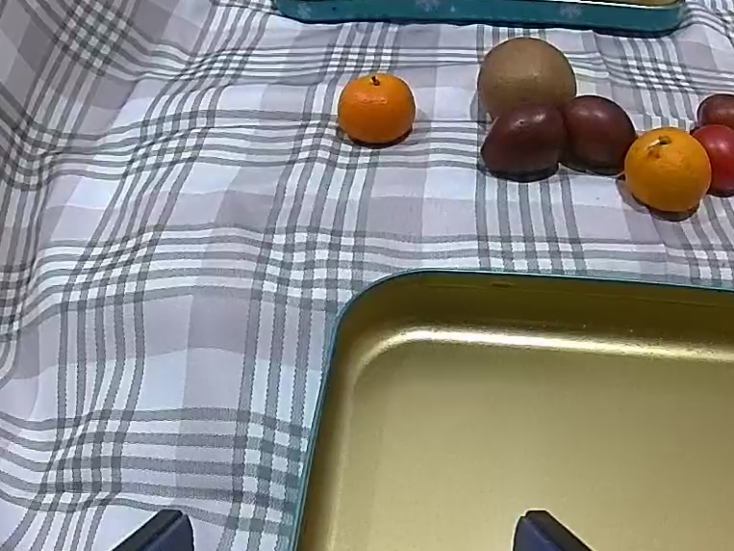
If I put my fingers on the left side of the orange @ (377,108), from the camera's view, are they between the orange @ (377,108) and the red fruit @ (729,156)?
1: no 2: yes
1
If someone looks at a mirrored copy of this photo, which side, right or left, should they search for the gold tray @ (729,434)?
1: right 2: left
2
